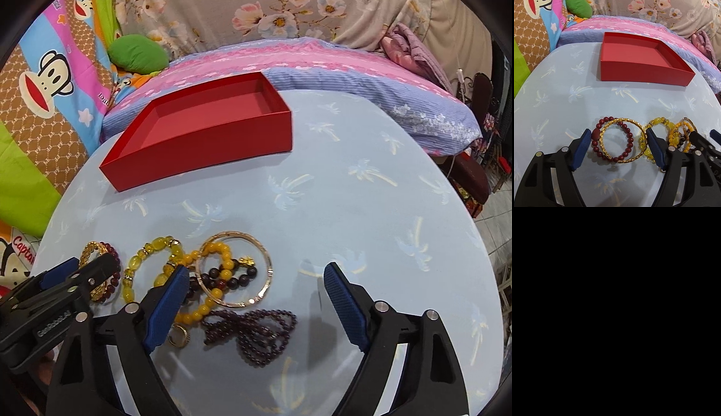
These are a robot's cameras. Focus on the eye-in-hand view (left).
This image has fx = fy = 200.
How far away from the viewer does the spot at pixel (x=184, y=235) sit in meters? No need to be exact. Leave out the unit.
0.17
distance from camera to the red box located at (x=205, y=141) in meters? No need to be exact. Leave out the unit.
0.19
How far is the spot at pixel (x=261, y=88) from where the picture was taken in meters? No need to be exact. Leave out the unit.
0.35
